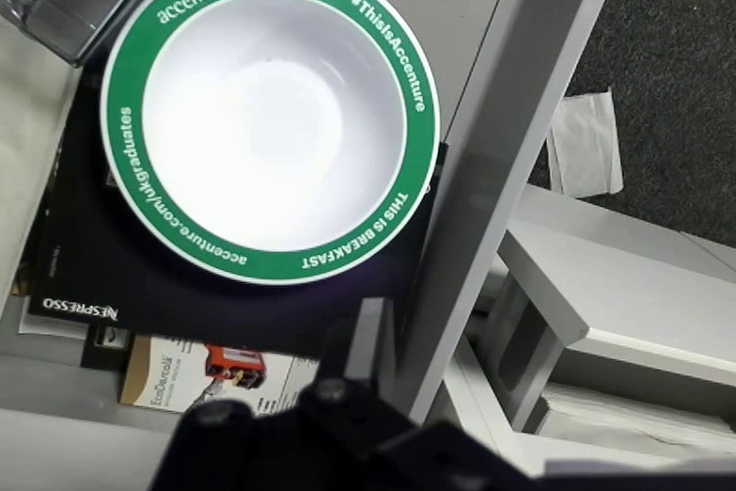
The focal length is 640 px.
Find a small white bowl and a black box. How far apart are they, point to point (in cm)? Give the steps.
Small white bowl: pixel (273, 97), depth ≈ 33.7 cm
Black box: pixel (114, 280), depth ≈ 35.7 cm
Difference across the image ≈ 13.5 cm
Depth difference = 35.7 - 33.7 = 2.0 cm
Total distance = √(difference across the image² + depth difference²) = √(13.5² + 2.0²) = 13.6 cm
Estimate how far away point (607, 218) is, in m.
1.067
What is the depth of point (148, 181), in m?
0.315
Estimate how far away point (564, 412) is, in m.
0.457
